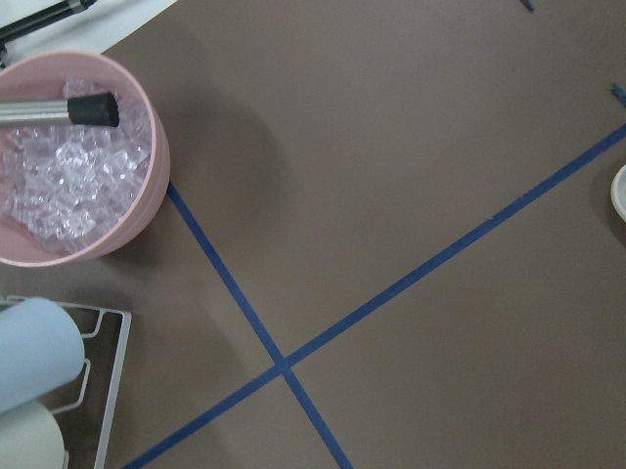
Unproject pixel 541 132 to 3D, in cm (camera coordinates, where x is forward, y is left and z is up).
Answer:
(42.5, -21.3, 9.8)

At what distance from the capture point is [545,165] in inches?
16.51

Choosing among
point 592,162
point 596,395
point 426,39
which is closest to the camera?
point 596,395

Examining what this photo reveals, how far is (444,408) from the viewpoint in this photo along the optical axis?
395 millimetres

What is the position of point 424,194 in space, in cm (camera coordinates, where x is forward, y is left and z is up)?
(43.0, -10.4, 4.0)

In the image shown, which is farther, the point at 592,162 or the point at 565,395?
the point at 592,162

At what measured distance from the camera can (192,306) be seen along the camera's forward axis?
0.442 m

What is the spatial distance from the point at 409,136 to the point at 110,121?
0.896 feet

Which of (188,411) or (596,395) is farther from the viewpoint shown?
(188,411)

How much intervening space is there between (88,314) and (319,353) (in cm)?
23.1

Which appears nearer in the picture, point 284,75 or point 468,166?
point 468,166

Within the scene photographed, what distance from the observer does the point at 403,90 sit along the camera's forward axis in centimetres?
45.1

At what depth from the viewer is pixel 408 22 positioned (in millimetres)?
463

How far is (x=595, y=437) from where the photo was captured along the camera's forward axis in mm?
376

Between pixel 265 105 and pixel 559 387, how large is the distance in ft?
1.242

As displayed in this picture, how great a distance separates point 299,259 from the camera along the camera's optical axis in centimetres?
43.5

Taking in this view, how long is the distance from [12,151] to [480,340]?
1.516ft

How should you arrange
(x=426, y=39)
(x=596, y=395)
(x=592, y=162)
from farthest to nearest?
1. (x=426, y=39)
2. (x=592, y=162)
3. (x=596, y=395)

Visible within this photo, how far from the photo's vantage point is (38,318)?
33.7 centimetres

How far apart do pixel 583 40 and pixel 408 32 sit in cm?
16.6

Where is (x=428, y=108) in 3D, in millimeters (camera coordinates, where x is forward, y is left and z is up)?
(444, -113, 125)

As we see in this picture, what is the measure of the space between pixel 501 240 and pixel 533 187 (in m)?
0.059

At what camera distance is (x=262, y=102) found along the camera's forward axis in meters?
0.469
